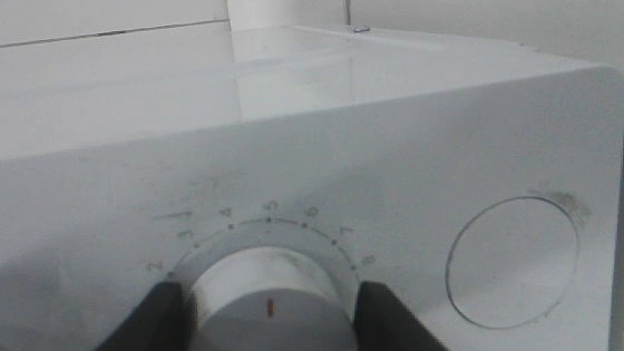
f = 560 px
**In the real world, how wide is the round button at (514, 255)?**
The width of the round button at (514, 255) is 3 centimeters.

